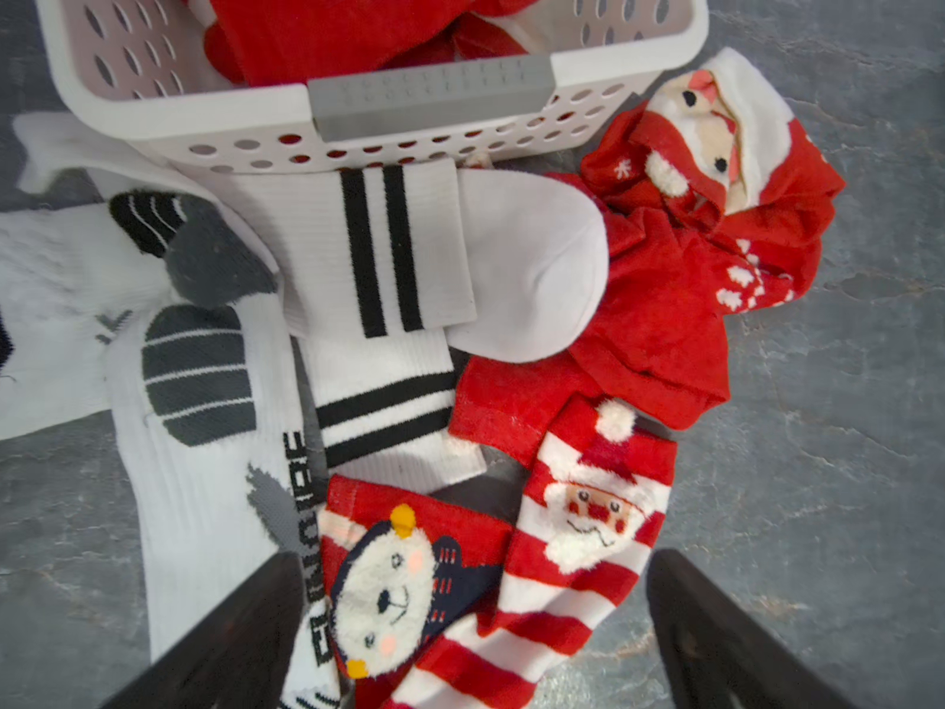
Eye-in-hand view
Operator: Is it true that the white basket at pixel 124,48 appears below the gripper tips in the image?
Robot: no
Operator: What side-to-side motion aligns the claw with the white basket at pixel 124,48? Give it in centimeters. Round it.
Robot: 12 left
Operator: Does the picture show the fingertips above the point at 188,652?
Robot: yes
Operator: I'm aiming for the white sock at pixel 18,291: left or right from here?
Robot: left
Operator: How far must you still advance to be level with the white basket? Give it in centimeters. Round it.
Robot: 10
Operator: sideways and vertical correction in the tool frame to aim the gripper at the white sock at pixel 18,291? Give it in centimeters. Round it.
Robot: 18 left, then 3 up
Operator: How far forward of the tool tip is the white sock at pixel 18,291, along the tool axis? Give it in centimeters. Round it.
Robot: 9
